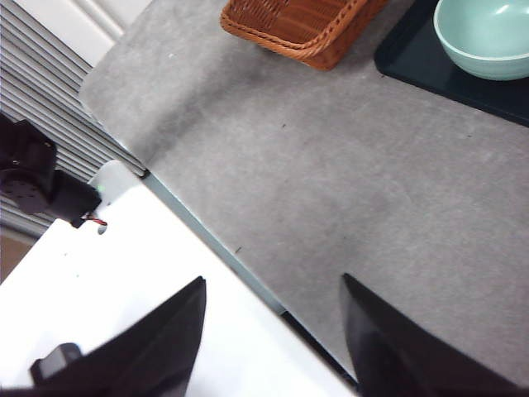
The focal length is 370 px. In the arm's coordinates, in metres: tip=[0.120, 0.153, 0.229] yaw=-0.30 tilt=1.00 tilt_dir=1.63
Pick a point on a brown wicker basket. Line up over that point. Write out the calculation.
Brown wicker basket: at (318, 39)
Spot straight below the gripper: (406, 364)
Offset right in the picture: about -0.019 m
Offset up in the picture: about 0.299 m
Picture right, in the arm's axes = (cos(yaw), sin(yaw)) = (cos(-0.30), sin(-0.30)) = (0.955, -0.296)
Picture up, in the arm's axes = (-sin(yaw), cos(yaw)) = (0.296, 0.955)
Move = offset right * picture right + offset up * picture up = -0.019 * (0.955, -0.296) + 0.299 * (0.296, 0.955) = (0.070, 0.291) m
Goal = tip + move = (0.120, 0.153) + (0.070, 0.291) = (0.190, 0.444) m
Length of the move = sqrt(0.070^2 + 0.291^2) = 0.299 m
Lined up to begin with (within 0.02 m)? 0.299 >= 0.02, so no
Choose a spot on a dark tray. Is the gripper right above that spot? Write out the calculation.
Dark tray: at (410, 55)
Spot straight below the gripper: (406, 364)
Offset right in the picture: about 0.060 m
Offset up in the picture: about 0.297 m
Picture right, in the arm's axes = (cos(yaw), sin(yaw)) = (cos(-0.30), sin(-0.30)) = (0.955, -0.296)
Picture up, in the arm's axes = (-sin(yaw), cos(yaw)) = (0.296, 0.955)
Move = offset right * picture right + offset up * picture up = 0.060 * (0.955, -0.296) + 0.297 * (0.296, 0.955) = (0.145, 0.266) m
Goal = tip + move = (0.120, 0.153) + (0.145, 0.266) = (0.265, 0.419) m
Length of the move = sqrt(0.145^2 + 0.266^2) = 0.303 m
Lined up (within 0.02 m)? 0.303 >= 0.02, so no
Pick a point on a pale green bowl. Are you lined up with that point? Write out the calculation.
Pale green bowl: at (482, 33)
Spot straight below the gripper: (406, 364)
Offset right in the picture: about 0.126 m
Offset up in the picture: about 0.288 m
Picture right, in the arm's axes = (cos(yaw), sin(yaw)) = (cos(-0.30), sin(-0.30)) = (0.955, -0.296)
Picture up, in the arm's axes = (-sin(yaw), cos(yaw)) = (0.296, 0.955)
Move = offset right * picture right + offset up * picture up = 0.126 * (0.955, -0.296) + 0.288 * (0.296, 0.955) = (0.206, 0.238) m
Goal = tip + move = (0.120, 0.153) + (0.206, 0.238) = (0.326, 0.391) m
Length of the move = sqrt(0.206^2 + 0.238^2) = 0.315 m
Lined up (within 0.02 m)? 0.315 >= 0.02, so no
